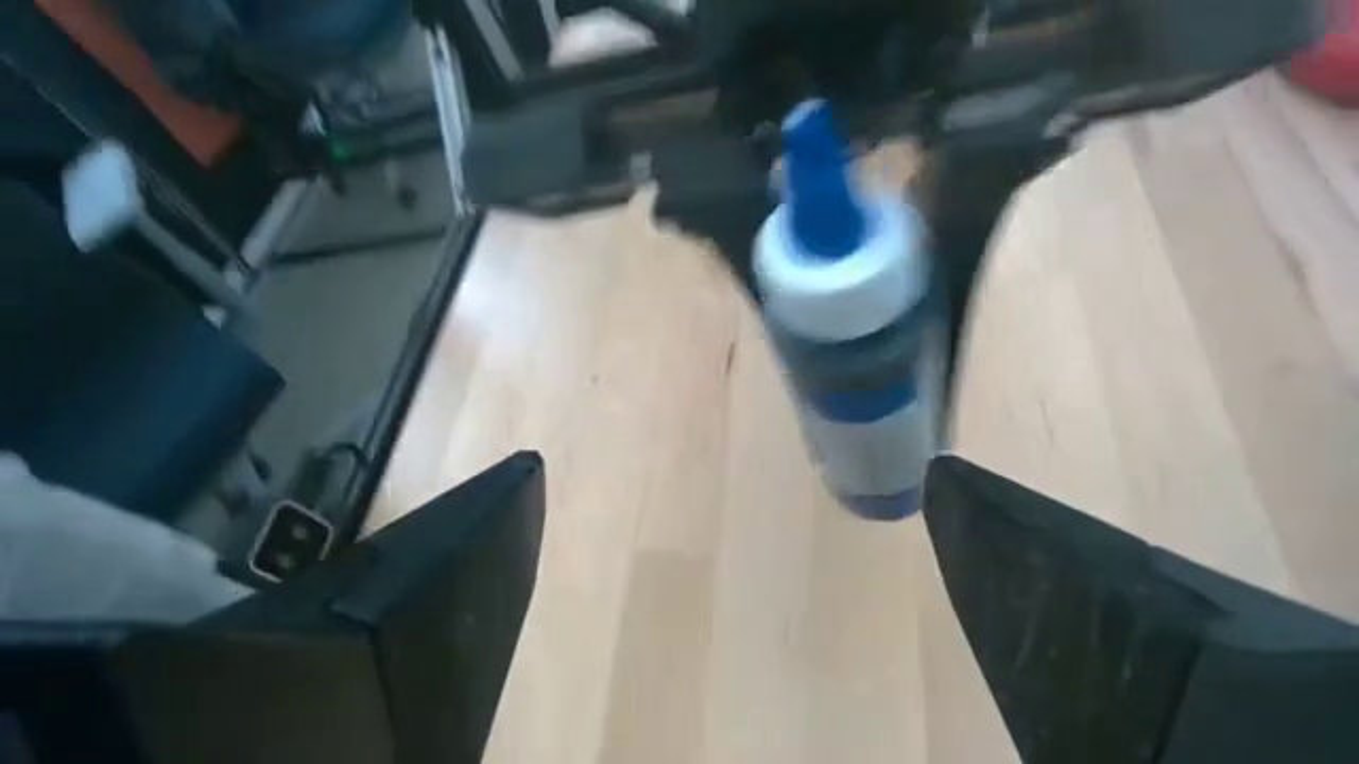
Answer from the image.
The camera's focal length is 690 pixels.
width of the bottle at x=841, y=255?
The width of the bottle at x=841, y=255 is 1.3 inches.
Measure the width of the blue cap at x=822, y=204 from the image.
A grasp on the blue cap at x=822, y=204 requires a jaw opening of about 0.4 inches.
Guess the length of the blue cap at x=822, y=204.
In real life, the blue cap at x=822, y=204 is about 1.0 inches long.
